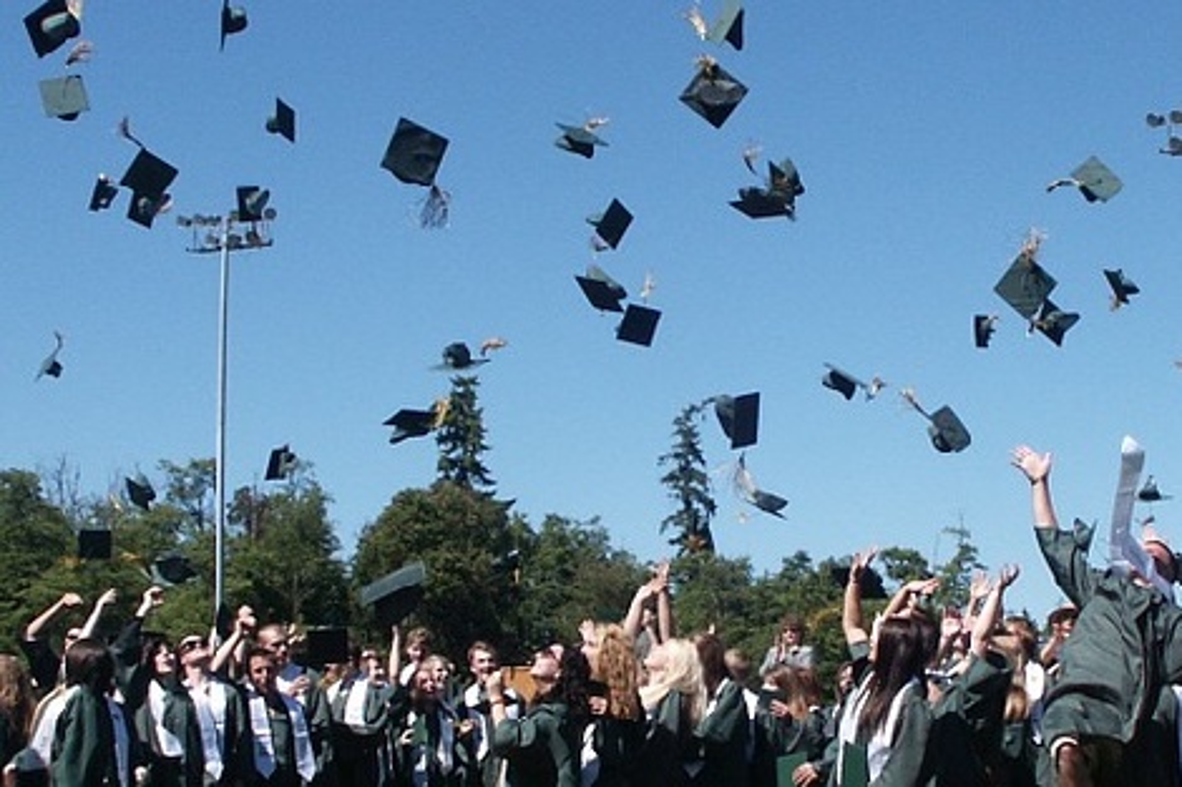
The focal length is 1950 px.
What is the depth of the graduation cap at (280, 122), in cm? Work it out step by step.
Opposite edges: (283, 100), (269, 133)
Actual span ≈ 27.3 cm
Apparent span = √((283 − 269)² + (133 − 100)²) = 36 px
Distance from the camera = focal length × actual span ÷ apparent span = 1950 × 27.3 ÷ 36 = 1478.8 cm
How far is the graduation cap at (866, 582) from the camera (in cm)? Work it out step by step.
Opposite edges: (831, 579), (883, 585)
Actual span ≈ 30.3 cm
Apparent span = √((883 − 831)² + (585 − 579)²) = 52 px
Distance from the camera = focal length × actual span ÷ apparent span = 1950 × 30.3 ÷ 52 = 1136.2 cm
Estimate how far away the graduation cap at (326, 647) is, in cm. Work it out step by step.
Opposite edges: (303, 647), (349, 648)
Actual span ≈ 28.6 cm
Apparent span = √((349 − 303)² + (648 − 647)²) = 46 px
Distance from the camera = focal length × actual span ÷ apparent span = 1950 × 28.6 ÷ 46 = 1212.4 cm
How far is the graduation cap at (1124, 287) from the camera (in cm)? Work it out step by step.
Opposite edges: (1108, 269), (1119, 309)
Actual span ≈ 31.1 cm
Apparent span = √((1119 − 1108)² + (309 − 269)²) = 41 px
Distance from the camera = focal length × actual span ÷ apparent span = 1950 × 31.1 ÷ 41 = 1479.1 cm
